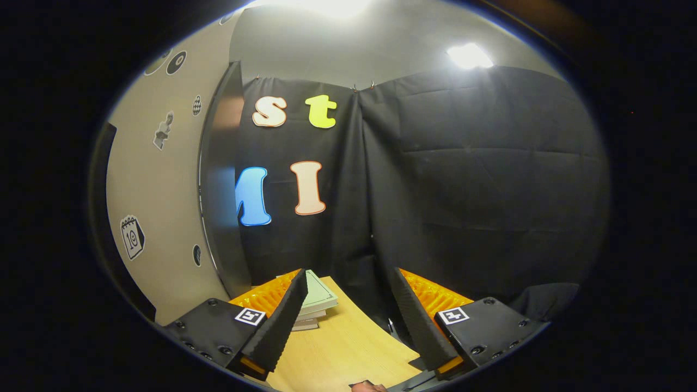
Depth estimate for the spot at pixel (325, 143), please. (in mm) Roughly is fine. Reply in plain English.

Around 879 mm.

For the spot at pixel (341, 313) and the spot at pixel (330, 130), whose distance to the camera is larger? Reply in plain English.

The spot at pixel (330, 130), it's more distant.

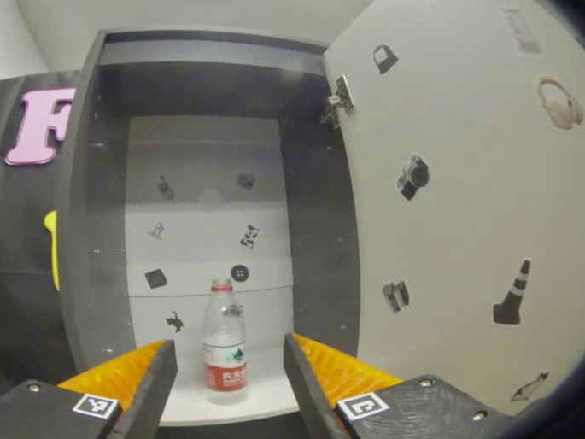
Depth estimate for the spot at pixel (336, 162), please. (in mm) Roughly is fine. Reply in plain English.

Around 445 mm.

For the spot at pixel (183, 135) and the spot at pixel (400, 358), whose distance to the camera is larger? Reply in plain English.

The spot at pixel (183, 135), it's more distant.

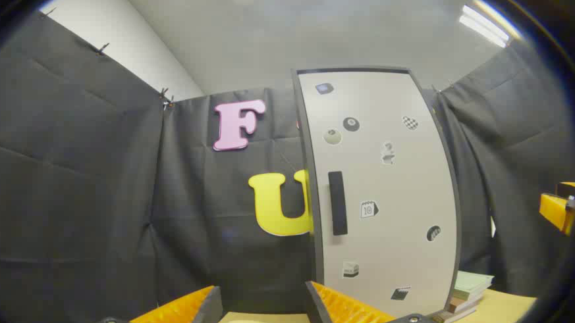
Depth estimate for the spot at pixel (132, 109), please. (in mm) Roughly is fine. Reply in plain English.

Around 883 mm.

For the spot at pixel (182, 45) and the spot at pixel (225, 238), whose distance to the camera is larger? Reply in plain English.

The spot at pixel (182, 45), it's more distant.

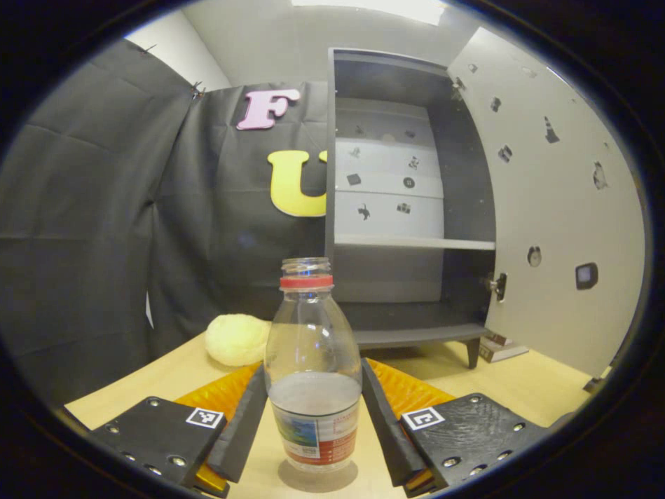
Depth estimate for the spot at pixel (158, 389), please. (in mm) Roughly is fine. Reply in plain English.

Around 263 mm.

